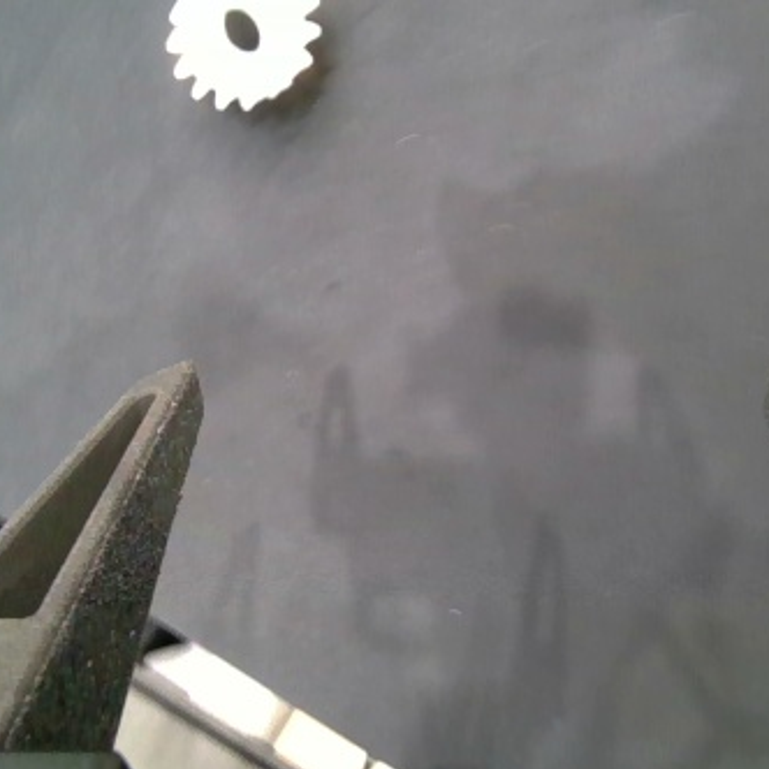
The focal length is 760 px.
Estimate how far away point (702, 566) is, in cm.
25.4
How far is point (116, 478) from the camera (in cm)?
9.5
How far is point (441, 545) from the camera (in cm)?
26.4
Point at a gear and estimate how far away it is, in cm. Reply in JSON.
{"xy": [239, 42], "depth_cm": 22.2}
